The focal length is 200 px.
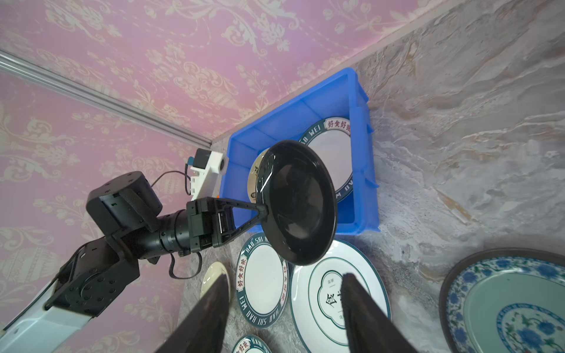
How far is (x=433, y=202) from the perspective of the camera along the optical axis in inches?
10.93

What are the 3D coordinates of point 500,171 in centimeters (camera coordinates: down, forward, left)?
(-0.1, 24.0, -26.3)

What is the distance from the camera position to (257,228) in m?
0.390

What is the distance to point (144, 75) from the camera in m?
0.579

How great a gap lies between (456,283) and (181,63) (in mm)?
682

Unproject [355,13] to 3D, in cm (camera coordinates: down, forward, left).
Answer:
(-28.6, 38.1, -13.7)

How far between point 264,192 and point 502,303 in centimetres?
29.9

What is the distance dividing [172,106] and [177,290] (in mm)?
648

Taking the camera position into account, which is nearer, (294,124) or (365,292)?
(365,292)

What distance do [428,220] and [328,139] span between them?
0.220 m

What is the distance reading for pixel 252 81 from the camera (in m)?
0.566

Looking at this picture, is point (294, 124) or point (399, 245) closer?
point (399, 245)

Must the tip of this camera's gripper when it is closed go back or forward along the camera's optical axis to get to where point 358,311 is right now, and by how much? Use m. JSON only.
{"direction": "back", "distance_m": 0.024}

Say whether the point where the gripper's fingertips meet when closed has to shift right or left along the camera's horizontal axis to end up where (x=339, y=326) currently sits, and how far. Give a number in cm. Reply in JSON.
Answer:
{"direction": "right", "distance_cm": 2.4}

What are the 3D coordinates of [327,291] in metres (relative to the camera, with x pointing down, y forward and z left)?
(0.195, 0.346, -0.075)

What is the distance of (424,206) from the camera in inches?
11.15

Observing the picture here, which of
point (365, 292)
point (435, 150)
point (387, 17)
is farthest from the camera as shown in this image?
point (387, 17)

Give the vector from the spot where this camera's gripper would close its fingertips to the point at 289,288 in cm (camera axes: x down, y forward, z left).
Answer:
(16.2, 29.4, -1.1)

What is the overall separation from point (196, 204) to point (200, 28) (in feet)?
1.238

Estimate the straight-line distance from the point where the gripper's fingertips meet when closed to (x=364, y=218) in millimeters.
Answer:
178

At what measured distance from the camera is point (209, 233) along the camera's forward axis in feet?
0.931

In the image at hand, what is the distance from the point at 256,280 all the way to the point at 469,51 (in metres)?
0.557

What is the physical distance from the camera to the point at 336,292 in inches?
3.29

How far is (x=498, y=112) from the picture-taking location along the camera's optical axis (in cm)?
25.5

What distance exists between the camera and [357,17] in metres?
0.388

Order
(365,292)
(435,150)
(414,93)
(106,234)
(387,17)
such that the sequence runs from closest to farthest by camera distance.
(365,292) → (106,234) → (435,150) → (414,93) → (387,17)
